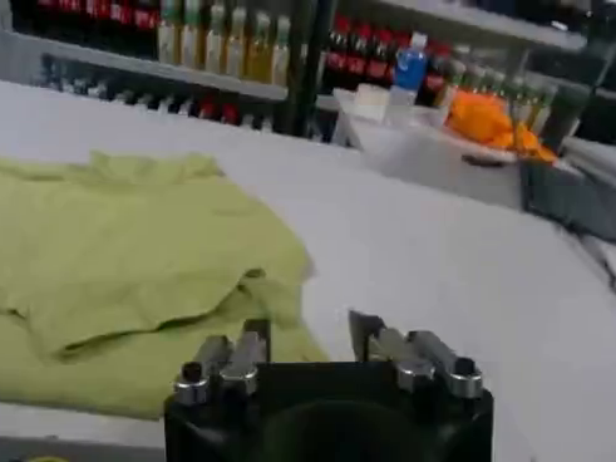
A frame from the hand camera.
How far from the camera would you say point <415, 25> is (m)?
Approx. 1.599 metres.
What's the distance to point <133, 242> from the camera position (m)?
Approx. 0.376 metres.
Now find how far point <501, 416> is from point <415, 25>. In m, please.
Approx. 1.616 metres.
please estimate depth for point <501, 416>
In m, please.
Approx. 0.295 metres.
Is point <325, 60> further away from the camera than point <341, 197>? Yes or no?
Yes.
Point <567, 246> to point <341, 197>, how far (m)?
Approx. 0.338 metres.
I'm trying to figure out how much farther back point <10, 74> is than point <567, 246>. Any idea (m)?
Approx. 0.755 metres.
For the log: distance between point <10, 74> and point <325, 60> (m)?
Approx. 1.035 metres.
